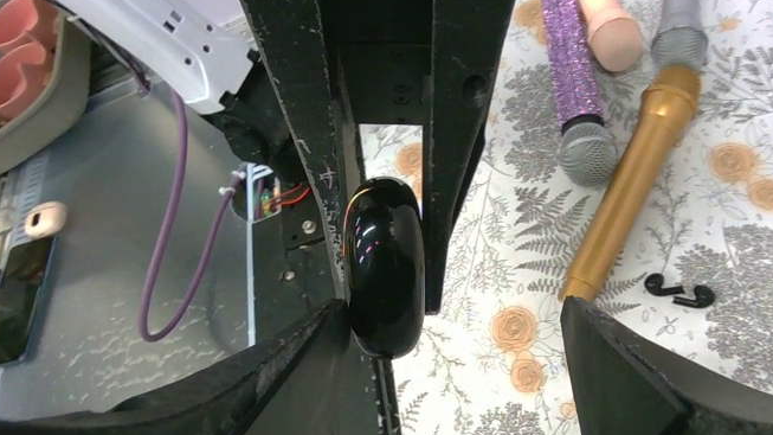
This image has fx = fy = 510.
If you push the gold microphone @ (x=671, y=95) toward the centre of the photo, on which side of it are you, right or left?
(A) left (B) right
B
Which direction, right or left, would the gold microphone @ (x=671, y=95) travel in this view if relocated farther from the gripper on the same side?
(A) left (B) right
B
